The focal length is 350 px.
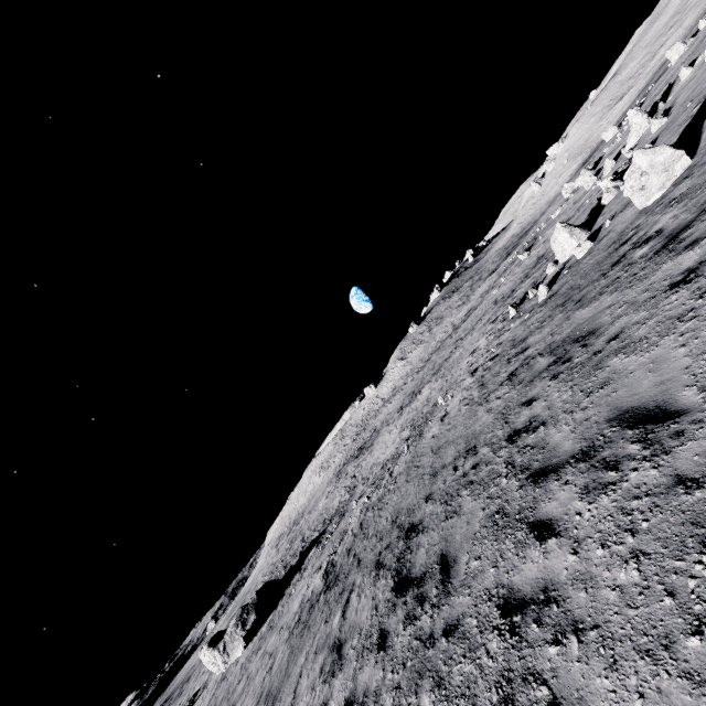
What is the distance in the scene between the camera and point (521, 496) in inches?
228

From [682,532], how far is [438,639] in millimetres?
3700

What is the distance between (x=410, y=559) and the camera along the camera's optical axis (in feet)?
26.8

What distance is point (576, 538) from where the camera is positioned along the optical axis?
161 inches

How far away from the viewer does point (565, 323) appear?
32.7 feet

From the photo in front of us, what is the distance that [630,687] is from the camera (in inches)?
103

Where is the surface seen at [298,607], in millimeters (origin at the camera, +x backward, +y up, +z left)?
(-17031, -12268, 2635)

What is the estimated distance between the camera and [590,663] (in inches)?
118

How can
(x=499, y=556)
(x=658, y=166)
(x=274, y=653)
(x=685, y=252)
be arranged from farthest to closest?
(x=274, y=653), (x=658, y=166), (x=685, y=252), (x=499, y=556)

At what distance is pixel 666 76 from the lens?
86.3 ft

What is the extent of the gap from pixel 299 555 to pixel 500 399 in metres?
30.7

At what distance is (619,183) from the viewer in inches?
626

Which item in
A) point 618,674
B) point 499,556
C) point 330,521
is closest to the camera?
point 618,674

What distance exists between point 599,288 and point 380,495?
13180mm

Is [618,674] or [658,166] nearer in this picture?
[618,674]

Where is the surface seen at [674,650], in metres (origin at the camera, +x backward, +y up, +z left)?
(-2.54, -2.14, -2.31)

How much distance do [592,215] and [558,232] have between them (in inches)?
130

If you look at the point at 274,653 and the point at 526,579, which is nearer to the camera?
the point at 526,579

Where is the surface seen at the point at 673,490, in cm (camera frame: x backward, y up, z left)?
(-341, -133, -310)

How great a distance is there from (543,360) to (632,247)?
363 centimetres

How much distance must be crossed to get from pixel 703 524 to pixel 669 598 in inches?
26.8

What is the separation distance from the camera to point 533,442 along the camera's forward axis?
6.71 m

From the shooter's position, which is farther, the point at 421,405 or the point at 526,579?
the point at 421,405
